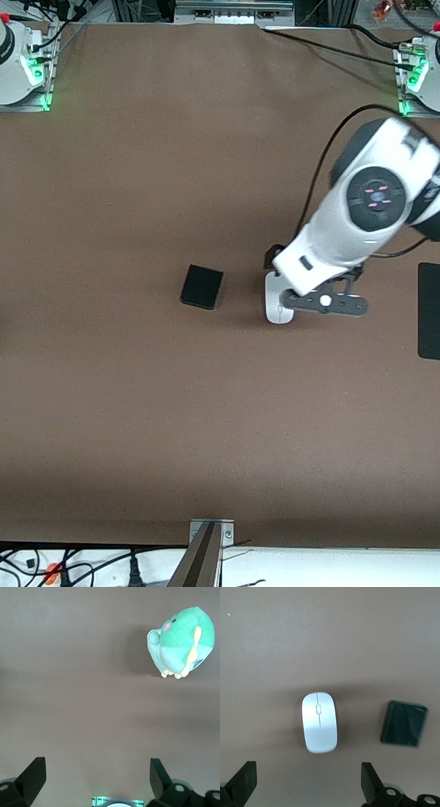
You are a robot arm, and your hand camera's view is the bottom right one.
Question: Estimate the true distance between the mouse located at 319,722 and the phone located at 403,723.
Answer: 16.0 centimeters.

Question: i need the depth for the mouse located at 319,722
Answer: 31.1 centimeters.

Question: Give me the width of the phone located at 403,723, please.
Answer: 7.7 centimeters.

